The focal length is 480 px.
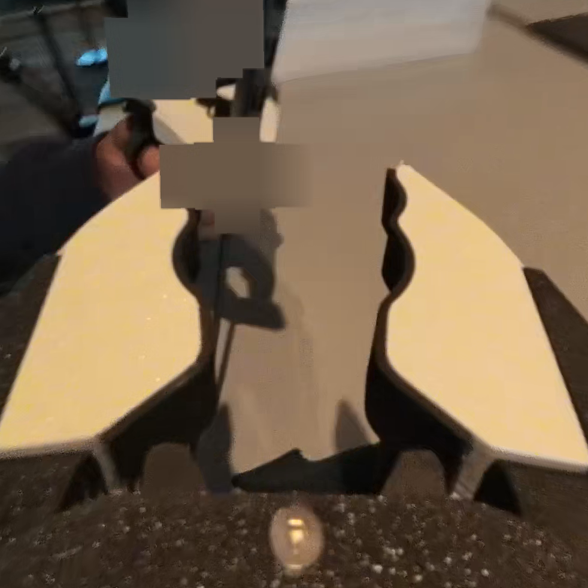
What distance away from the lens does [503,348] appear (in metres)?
0.080

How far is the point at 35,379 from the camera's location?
0.073m

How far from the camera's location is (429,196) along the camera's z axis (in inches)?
4.36

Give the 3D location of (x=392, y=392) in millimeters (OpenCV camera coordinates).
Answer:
(15, 13, 76)

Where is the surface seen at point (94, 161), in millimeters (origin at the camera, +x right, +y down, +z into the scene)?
(-140, -95, 326)

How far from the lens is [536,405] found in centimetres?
7.3

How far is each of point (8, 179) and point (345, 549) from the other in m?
0.395

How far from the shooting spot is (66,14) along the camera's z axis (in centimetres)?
368.3

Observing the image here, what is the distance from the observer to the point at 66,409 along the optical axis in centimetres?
6.9

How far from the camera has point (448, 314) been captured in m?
0.084

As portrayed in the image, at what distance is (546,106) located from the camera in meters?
0.468

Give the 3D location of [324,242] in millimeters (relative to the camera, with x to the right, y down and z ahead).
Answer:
(24, -43, 370)

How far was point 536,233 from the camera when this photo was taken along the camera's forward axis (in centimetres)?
35.3
